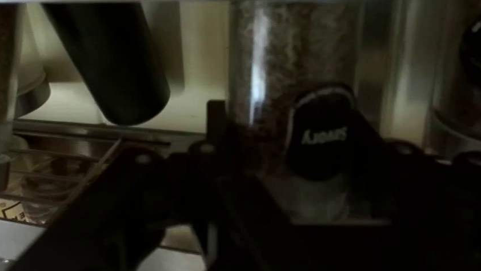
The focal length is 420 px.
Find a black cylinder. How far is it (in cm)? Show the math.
Position in the image: (103, 32)
Edge pixels: (79, 70), (150, 34)
Size in pixels = √((150 − 79)² + (70 − 34)²) = 80 px
Physical size ≈ 3.6 cm
Distance = focal length × physical size / size in pixels = 420 × 3.6 / 80 = 18.9 cm
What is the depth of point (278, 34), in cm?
12.8
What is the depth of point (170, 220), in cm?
11.9
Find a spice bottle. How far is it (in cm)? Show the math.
Position in the image: (291, 103)
Edge pixels: (227, 109), (350, 113)
Size in pixels = √((350 − 227)² + (113 − 109)²) = 123 px
Physical size ≈ 4.0 cm
Distance = focal length × physical size / size in pixels = 420 × 4.0 / 123 = 13.7 cm
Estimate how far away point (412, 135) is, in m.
0.205
